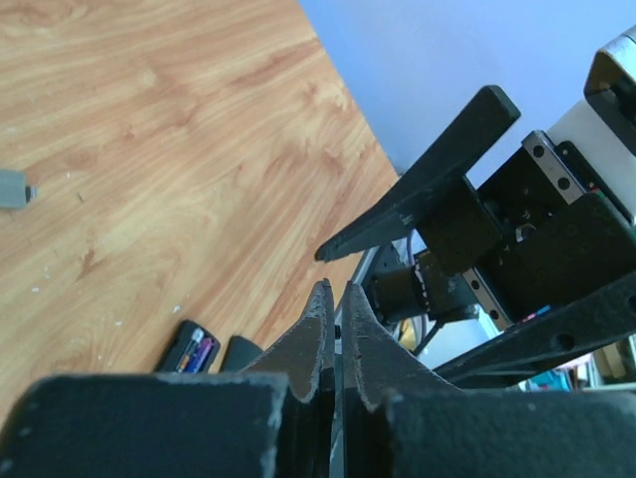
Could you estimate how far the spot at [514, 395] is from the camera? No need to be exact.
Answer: I'd estimate 3 centimeters.
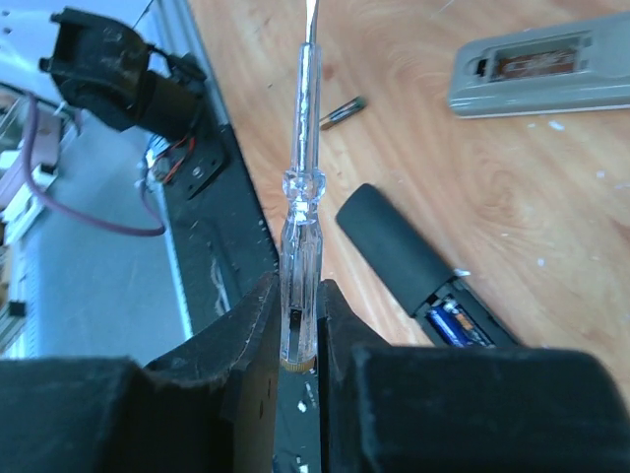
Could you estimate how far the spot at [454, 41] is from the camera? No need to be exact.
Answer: I'd estimate 29 centimeters.
